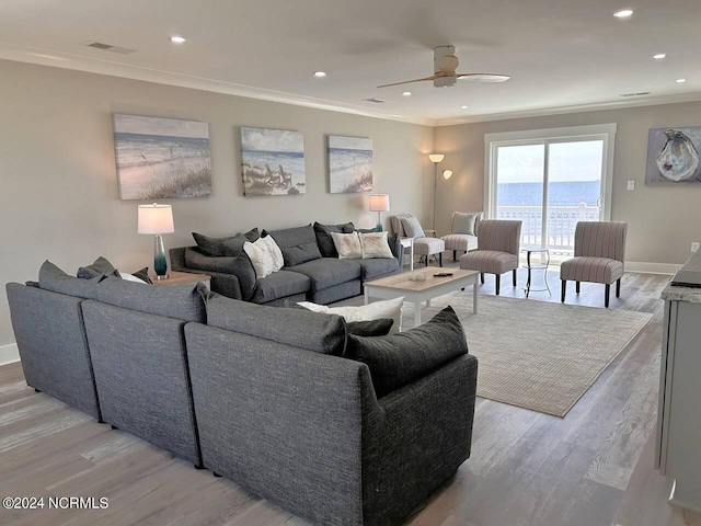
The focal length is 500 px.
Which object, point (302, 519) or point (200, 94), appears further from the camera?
point (200, 94)

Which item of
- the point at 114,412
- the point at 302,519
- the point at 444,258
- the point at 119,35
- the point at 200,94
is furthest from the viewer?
the point at 444,258

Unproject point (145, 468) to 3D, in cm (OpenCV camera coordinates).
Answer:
(-100, 100, 244)

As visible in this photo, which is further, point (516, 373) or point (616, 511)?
point (516, 373)

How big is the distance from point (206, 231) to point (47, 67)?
2.01m

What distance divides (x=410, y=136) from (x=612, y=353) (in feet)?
17.9

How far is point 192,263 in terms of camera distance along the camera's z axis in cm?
494

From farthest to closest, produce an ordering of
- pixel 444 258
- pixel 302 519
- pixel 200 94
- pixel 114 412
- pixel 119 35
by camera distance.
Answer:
1. pixel 444 258
2. pixel 200 94
3. pixel 119 35
4. pixel 114 412
5. pixel 302 519

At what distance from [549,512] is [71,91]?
14.7ft

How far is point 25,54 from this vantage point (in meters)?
3.82

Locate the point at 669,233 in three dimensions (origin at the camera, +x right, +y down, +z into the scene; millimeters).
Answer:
(4459, -405, 7004)

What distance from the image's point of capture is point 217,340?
83.3 inches

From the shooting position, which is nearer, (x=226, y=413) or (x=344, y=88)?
(x=226, y=413)

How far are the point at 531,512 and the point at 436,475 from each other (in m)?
0.40

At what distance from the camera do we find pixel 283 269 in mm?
5516

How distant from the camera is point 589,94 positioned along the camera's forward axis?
644 cm

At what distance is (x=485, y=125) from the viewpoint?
27.7 ft

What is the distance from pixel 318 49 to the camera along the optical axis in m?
3.97

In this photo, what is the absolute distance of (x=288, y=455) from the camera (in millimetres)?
1943

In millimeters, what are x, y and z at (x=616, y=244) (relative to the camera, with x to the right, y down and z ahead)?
(2969, -202, 5605)

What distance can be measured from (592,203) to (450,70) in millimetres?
4692

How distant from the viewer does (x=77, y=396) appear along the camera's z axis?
9.87 ft

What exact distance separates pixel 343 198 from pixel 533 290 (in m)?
2.85
